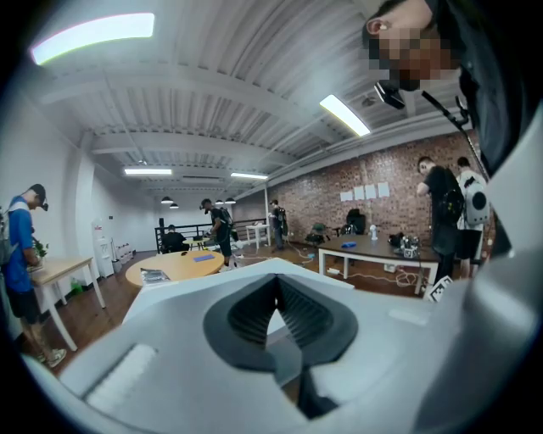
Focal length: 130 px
So is the spot at 199,191 further from the camera than 30 feet, would you say?
1) Yes
2) No
2) No
So is the spot at 339,176 further from the camera than 20 feet, would you say?
1) No
2) Yes
1) No
So is the spot at 313,255 further from the camera than 5 feet, would you say?
1) Yes
2) No
1) Yes
So is the spot at 170,154 further from the camera than 21 feet, would you say?
1) Yes
2) No
2) No
So is the spot at 342,248 further from the camera than 7.7 feet, would you say?
1) Yes
2) No
2) No
So is the spot at 372,200 further from the camera than 4 feet, would you say?
1) No
2) Yes
2) Yes
